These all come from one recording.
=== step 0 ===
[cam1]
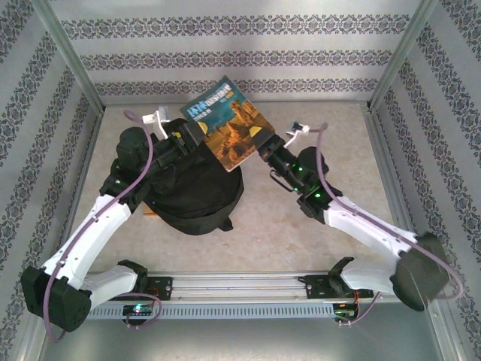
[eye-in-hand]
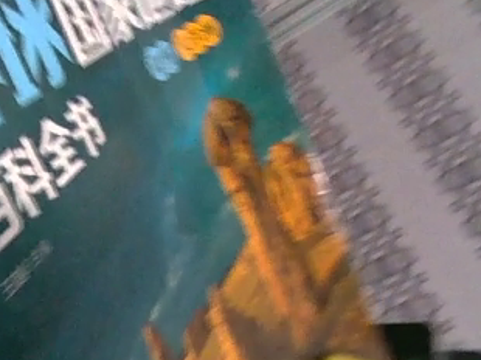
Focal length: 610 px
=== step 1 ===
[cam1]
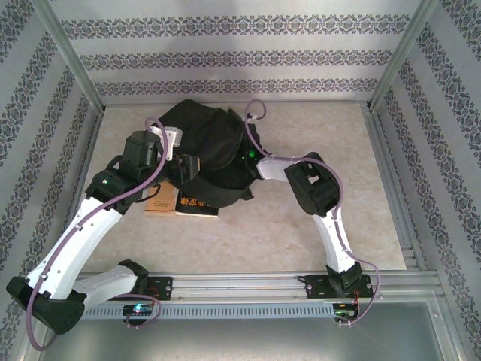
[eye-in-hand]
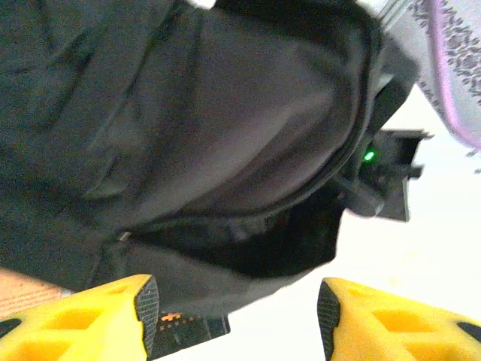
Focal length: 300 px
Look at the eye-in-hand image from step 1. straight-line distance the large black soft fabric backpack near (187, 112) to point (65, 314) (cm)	13
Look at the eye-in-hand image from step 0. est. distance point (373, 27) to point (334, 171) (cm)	20
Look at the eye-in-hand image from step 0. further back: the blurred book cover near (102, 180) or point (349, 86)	point (349, 86)
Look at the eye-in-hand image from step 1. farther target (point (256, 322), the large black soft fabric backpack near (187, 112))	point (256, 322)
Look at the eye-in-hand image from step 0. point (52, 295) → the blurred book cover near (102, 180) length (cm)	3
